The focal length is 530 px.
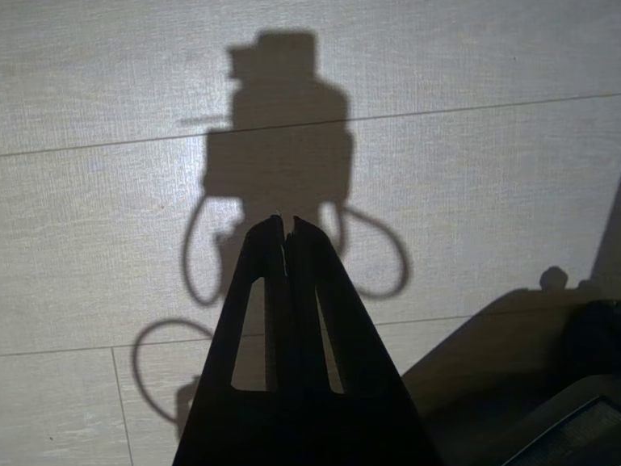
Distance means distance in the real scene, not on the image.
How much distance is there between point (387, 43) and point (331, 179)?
12.5cm

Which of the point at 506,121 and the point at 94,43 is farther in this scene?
the point at 506,121

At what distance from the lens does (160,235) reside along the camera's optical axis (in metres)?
0.48

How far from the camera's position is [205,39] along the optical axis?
45.3 cm

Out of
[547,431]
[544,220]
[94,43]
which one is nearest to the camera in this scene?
[547,431]

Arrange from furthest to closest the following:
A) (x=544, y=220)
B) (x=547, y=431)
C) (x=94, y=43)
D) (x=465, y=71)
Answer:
1. (x=544, y=220)
2. (x=465, y=71)
3. (x=94, y=43)
4. (x=547, y=431)

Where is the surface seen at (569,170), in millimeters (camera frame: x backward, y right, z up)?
(-512, 231, 56)

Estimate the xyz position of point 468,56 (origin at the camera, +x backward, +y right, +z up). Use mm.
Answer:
(-482, 134, 151)

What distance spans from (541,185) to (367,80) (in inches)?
7.35

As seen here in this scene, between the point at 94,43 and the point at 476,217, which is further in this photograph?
the point at 476,217

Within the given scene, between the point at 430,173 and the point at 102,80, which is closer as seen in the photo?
the point at 102,80

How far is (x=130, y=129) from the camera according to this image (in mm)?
459

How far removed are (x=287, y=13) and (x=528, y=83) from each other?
21.9cm

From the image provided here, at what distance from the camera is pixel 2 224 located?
1.515 feet

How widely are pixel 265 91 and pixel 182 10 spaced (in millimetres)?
98

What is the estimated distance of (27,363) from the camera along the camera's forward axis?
0.49m

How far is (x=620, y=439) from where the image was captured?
313 mm

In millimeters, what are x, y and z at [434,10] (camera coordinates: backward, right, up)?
(-471, 103, 187)

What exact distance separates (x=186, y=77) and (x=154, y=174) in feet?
0.30

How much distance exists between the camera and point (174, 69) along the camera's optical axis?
1.491ft

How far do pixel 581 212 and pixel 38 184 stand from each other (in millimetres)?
502

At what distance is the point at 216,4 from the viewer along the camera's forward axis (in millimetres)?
448

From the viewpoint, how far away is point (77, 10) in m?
0.43
